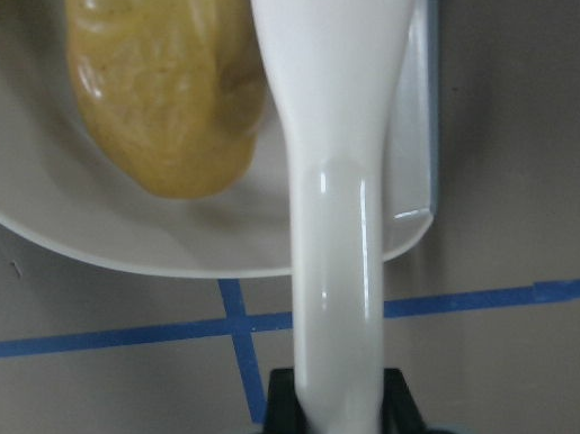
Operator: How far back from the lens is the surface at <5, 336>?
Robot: About 267 millimeters.
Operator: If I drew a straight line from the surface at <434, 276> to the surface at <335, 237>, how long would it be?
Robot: Estimated: 123 millimeters.
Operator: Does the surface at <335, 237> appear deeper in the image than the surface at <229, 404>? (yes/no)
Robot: No.
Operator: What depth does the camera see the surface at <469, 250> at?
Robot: Looks like 229 millimeters.
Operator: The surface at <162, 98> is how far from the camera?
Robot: Somewhere near 165 millimeters.
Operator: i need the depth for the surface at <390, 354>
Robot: 254 millimeters or so.
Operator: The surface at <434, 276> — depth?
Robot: Depth: 235 millimeters.
